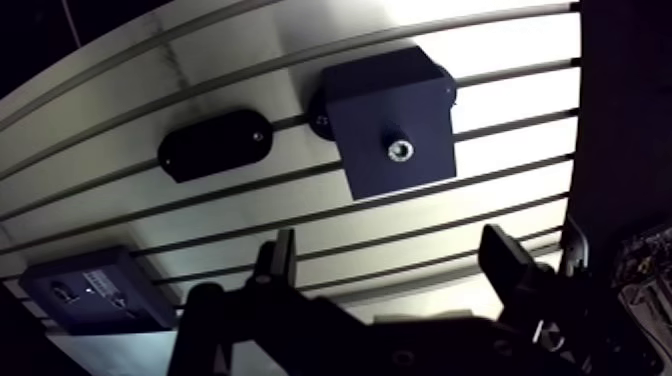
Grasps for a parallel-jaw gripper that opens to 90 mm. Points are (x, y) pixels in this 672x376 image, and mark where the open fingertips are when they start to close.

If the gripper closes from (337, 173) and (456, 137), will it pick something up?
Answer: Yes

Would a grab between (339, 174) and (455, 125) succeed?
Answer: Yes

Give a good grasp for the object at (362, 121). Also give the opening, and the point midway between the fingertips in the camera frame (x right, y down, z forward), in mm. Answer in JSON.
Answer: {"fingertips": [[327, 142], [454, 112]], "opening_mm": 90, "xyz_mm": [47, -44, 254]}

